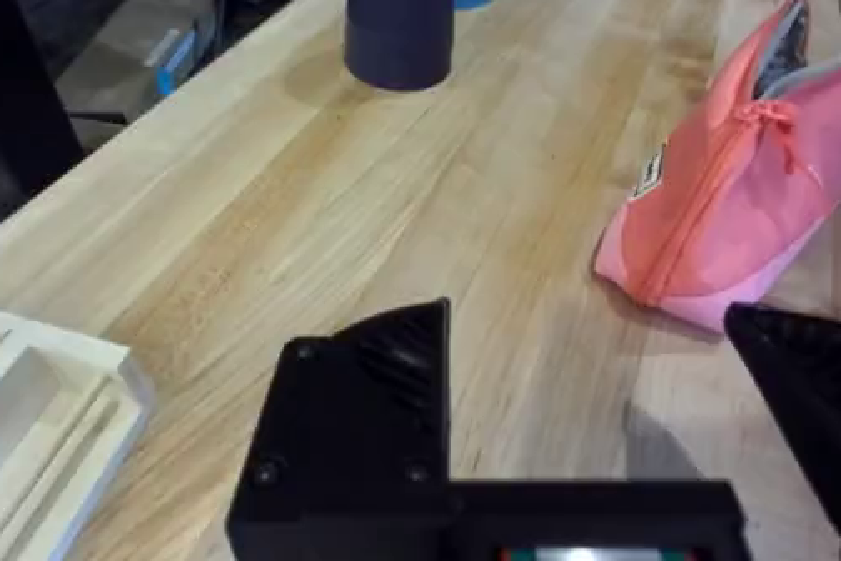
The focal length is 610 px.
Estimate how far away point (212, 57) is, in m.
1.85
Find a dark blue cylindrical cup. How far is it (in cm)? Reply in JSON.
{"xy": [399, 19], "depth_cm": 37.7}
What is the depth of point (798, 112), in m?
0.29
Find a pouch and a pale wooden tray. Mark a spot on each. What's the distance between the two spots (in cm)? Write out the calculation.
Pouch: at (758, 171), depth ≈ 26.6 cm
Pale wooden tray: at (22, 403), depth ≈ 22.1 cm
Gap in the image plane ≈ 30.5 cm
Depth gap = 26.6 - 22.1 = 4.5 cm
Total distance = sqrt(gap in the image plane^2 + depth gap^2) = sqrt(30.5^2 + 4.5^2) = 30.8 cm
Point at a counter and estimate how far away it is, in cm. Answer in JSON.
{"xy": [341, 244], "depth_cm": 31.8}
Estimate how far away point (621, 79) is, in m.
0.45
